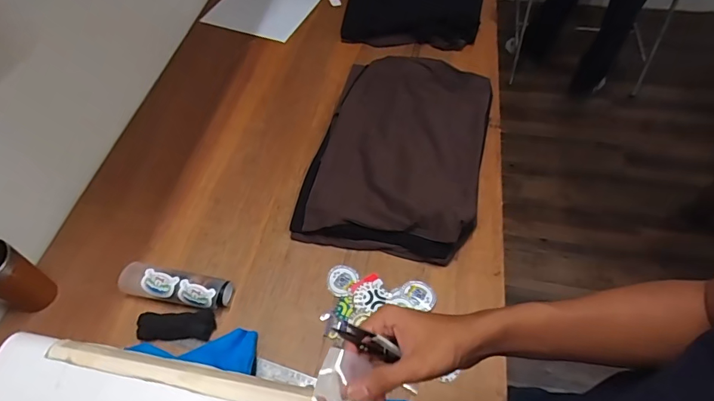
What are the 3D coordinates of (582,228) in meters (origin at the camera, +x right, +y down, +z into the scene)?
(0.897, 0.113, 1.717)

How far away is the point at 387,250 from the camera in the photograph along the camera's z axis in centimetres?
82.6

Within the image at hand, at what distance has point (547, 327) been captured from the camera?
40.2cm

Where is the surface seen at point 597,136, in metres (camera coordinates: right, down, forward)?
(1.168, -0.312, 2.095)

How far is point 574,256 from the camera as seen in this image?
1669mm

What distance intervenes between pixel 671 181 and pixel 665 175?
0.04m

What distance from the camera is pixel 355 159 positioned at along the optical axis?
2.981ft

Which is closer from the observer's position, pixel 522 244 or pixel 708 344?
pixel 708 344

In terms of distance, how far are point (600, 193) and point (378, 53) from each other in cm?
123.9

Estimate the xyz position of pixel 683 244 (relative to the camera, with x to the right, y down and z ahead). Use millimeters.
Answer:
(1251, 170, 1650)

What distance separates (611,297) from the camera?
415mm

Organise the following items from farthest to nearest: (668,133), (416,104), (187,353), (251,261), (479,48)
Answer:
(668,133), (479,48), (416,104), (251,261), (187,353)

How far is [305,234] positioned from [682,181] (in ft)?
5.95

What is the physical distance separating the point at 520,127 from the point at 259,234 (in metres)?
1.56

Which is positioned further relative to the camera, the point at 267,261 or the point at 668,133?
the point at 668,133

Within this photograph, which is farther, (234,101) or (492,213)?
(234,101)

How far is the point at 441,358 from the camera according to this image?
378 mm

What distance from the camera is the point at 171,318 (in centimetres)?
75.7

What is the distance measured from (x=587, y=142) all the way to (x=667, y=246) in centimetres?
51.8

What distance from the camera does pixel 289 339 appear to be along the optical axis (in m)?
0.75

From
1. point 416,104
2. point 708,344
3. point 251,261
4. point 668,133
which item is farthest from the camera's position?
point 668,133

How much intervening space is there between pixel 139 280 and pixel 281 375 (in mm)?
308

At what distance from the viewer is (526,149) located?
1935 mm
